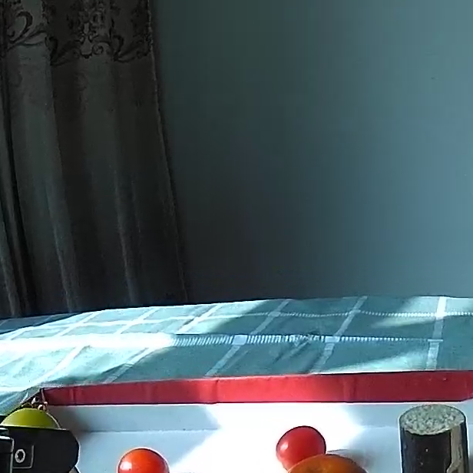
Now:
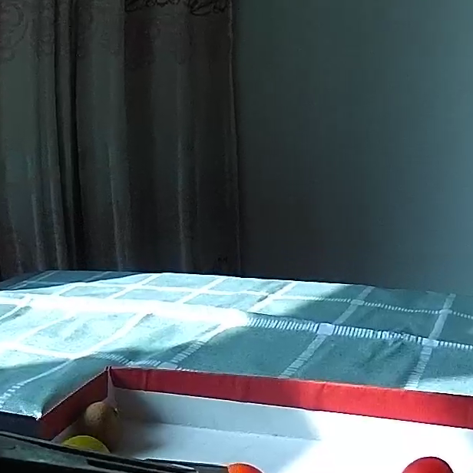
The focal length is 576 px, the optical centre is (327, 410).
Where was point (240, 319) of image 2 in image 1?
[166, 341]
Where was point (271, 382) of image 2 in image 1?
[174, 383]
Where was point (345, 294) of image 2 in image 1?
[264, 308]
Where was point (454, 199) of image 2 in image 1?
[378, 209]
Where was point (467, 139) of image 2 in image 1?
[384, 150]
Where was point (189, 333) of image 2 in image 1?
[120, 358]
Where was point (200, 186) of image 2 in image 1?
[140, 226]
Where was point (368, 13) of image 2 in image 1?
[280, 41]
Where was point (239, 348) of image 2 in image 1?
[163, 365]
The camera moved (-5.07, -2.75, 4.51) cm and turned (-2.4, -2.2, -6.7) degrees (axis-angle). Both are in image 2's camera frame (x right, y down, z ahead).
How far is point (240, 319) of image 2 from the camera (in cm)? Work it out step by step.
Match in image 1: (166, 341)
Lens distortion: too large to triangulate
Depth ≈ 50.6 cm
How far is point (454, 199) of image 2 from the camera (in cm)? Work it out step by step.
Match in image 1: (378, 209)
Lens distortion: too large to triangulate
Depth ≈ 105.4 cm
